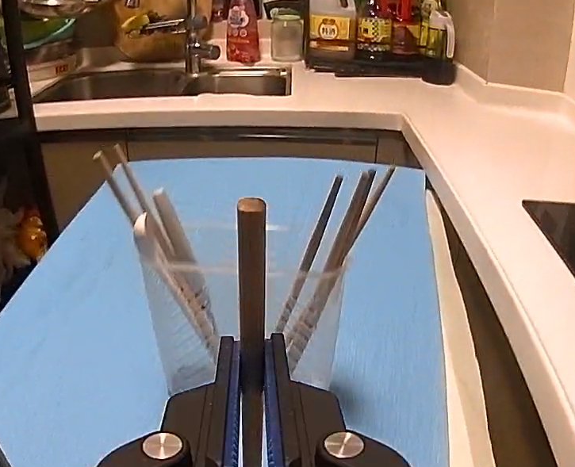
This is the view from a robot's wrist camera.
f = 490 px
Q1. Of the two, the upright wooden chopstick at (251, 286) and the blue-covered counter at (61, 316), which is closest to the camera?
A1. the upright wooden chopstick

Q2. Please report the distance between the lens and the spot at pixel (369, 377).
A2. ~432 mm

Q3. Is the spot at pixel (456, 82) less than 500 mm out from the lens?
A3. no

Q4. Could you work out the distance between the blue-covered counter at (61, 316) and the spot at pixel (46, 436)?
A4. ~164 mm

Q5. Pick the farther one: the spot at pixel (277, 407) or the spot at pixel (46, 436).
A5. the spot at pixel (46, 436)

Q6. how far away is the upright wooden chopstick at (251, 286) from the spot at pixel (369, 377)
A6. ~356 mm

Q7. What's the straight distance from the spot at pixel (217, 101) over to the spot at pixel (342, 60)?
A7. ~441 mm

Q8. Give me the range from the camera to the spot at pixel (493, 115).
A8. ~999 mm

